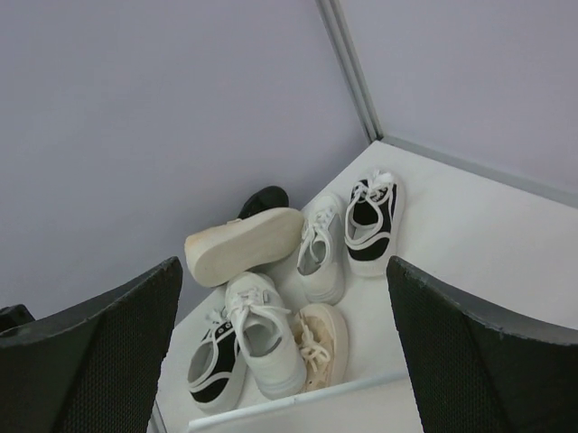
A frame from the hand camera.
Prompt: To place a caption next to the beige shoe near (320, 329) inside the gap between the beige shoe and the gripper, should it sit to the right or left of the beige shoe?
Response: left

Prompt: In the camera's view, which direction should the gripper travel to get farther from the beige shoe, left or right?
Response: left

